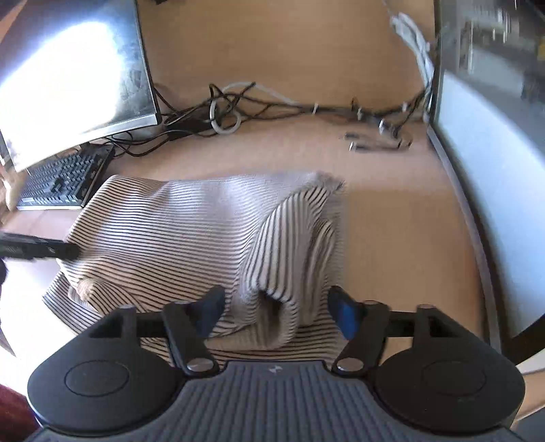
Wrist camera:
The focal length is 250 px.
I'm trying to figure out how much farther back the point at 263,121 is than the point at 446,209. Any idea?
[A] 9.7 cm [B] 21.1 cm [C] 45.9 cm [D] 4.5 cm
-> [B]
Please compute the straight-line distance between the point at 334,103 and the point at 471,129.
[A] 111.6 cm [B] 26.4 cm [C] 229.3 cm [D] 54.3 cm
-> [B]
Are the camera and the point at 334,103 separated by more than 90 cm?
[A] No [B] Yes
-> [A]
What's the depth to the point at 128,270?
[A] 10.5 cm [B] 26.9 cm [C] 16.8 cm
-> [C]
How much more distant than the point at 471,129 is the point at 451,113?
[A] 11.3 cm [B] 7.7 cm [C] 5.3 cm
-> [C]
